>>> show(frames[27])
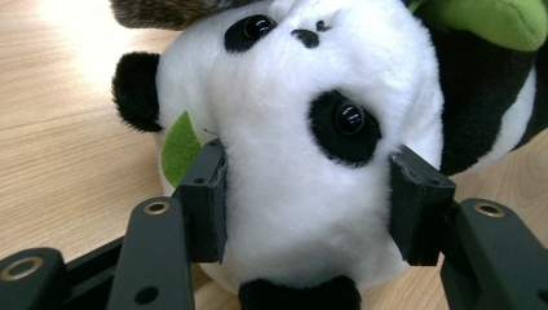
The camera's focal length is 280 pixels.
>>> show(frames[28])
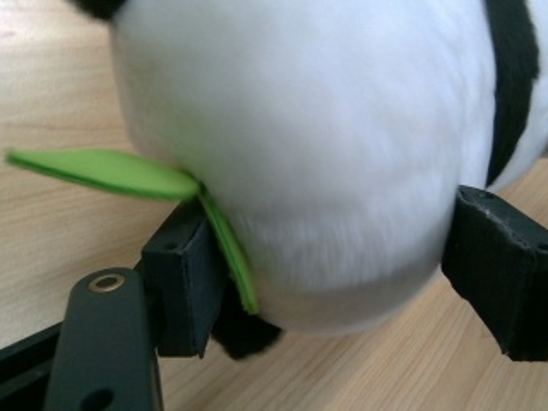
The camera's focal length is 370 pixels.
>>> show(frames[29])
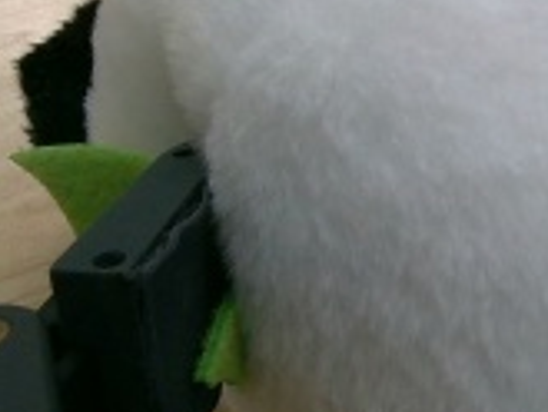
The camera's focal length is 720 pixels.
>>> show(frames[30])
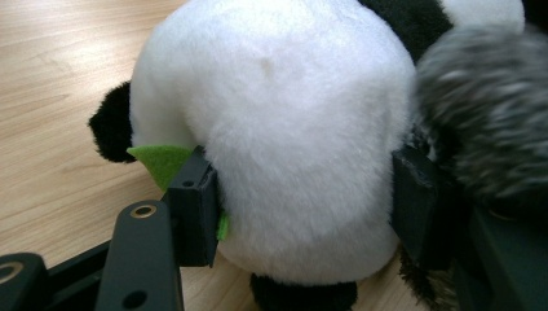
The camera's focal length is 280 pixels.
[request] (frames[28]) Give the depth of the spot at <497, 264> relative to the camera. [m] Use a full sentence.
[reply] Relative to the camera, the spot at <497, 264> sits at a depth of 0.07 metres.
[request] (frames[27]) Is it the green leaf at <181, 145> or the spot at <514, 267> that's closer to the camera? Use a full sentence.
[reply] In the comparison between the green leaf at <181, 145> and the spot at <514, 267>, the closer to the camera is the spot at <514, 267>.
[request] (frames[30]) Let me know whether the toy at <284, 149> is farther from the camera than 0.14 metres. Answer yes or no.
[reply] no
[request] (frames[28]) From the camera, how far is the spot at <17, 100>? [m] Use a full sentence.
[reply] Looking through the camera, the spot at <17, 100> is about 0.18 metres away.
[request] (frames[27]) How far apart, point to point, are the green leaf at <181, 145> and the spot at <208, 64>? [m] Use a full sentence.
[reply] Measured point to point, the green leaf at <181, 145> and the spot at <208, 64> are 0.03 metres apart.
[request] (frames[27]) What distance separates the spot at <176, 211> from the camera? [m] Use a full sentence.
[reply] The image puts the spot at <176, 211> at a depth of 0.07 metres.
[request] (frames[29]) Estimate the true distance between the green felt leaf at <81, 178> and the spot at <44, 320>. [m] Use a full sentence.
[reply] Between the green felt leaf at <81, 178> and the spot at <44, 320>, the distance is 0.03 metres.
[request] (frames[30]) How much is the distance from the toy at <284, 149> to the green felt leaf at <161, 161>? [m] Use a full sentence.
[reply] Taking depth into account, the toy at <284, 149> and the green felt leaf at <161, 161> are 0.05 metres apart.
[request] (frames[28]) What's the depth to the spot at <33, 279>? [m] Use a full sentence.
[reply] The spot at <33, 279> sits 0.14 metres from the camera.
